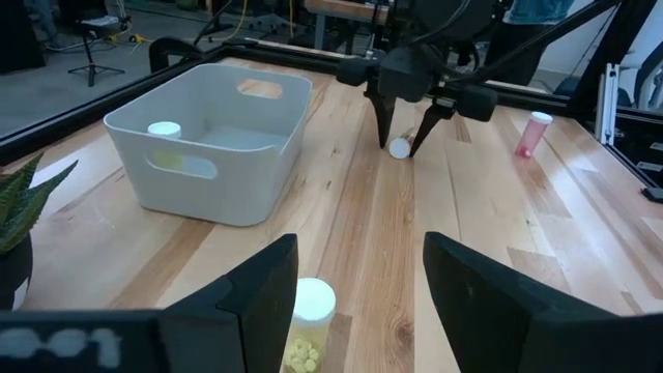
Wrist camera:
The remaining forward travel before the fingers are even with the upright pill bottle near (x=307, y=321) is 4.4 cm.
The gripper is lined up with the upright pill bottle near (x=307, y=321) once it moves 2.4 cm left and 6.9 cm down.
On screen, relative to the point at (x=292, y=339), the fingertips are higher.
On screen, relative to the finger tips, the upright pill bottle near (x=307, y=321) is lower.
